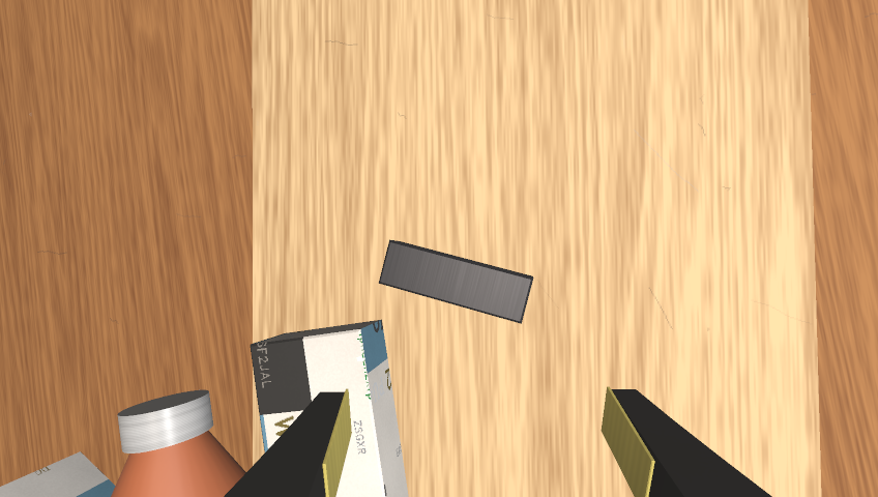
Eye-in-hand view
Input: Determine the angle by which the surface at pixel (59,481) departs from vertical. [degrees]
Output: 0
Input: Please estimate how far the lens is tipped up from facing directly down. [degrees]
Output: 10
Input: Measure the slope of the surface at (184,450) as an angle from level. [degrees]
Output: 64
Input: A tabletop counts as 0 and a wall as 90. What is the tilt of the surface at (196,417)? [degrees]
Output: 80
